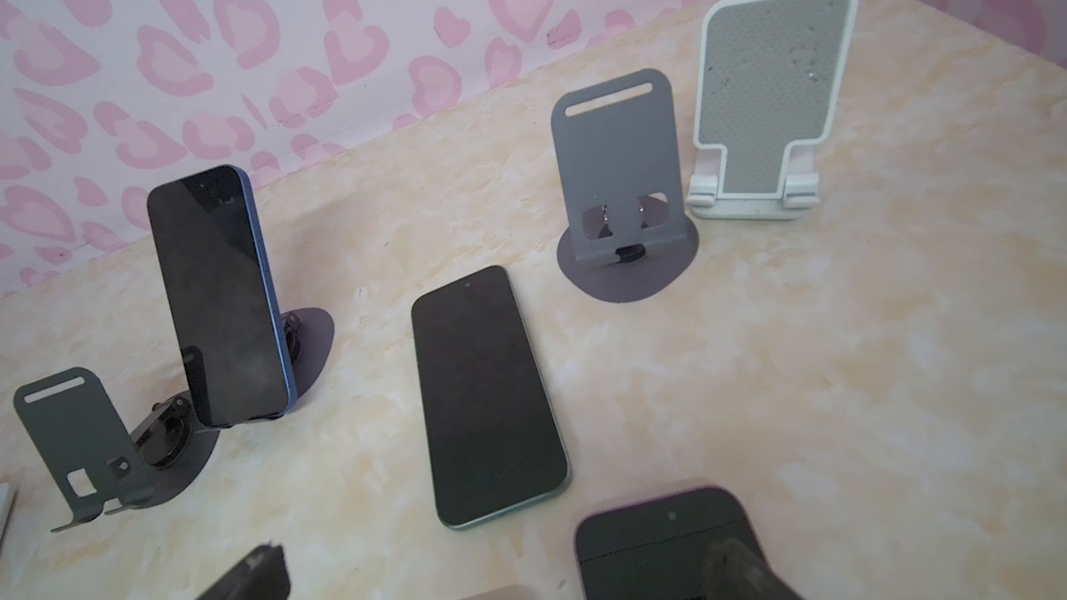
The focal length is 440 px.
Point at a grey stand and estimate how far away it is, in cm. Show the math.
Position in the image: (629, 241)
Endpoints: (597, 84), (637, 300)
Apparent size = sqrt((637 - 597)^2 + (300 - 84)^2) = 220 px
Real size ≈ 11.4 cm
Depth = focal length * real size / apparent size = 440 * 11.4 / 220 = 22.8 cm
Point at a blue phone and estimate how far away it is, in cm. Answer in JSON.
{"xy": [202, 211], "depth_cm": 27.1}
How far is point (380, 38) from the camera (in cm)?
44.4
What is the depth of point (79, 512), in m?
0.267
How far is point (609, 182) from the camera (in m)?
0.228
